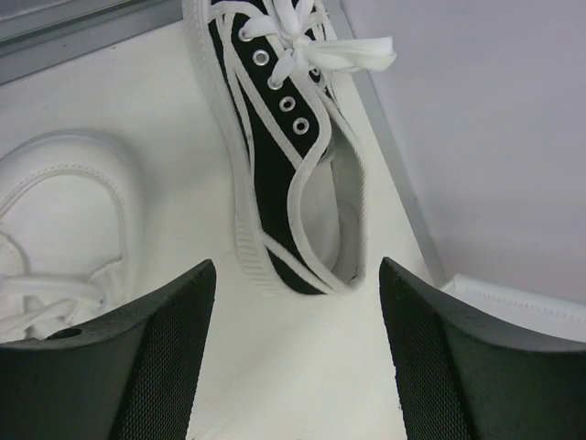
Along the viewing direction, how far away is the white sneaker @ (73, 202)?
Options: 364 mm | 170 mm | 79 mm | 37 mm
170 mm
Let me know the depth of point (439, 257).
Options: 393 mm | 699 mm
393 mm
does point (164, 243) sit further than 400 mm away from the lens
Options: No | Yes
No
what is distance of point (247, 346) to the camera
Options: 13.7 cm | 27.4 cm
27.4 cm
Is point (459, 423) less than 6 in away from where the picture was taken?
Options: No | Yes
Yes
